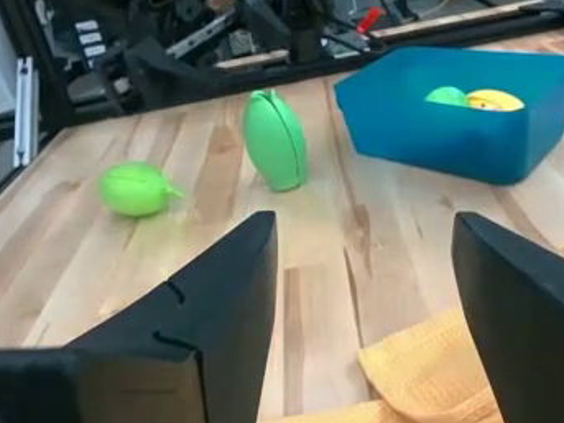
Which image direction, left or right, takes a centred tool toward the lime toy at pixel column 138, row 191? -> Left.
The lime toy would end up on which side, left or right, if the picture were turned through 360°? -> Left.
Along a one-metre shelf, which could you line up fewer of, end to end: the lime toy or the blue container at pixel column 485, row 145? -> The blue container.
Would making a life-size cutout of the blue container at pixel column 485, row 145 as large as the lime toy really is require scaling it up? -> No.
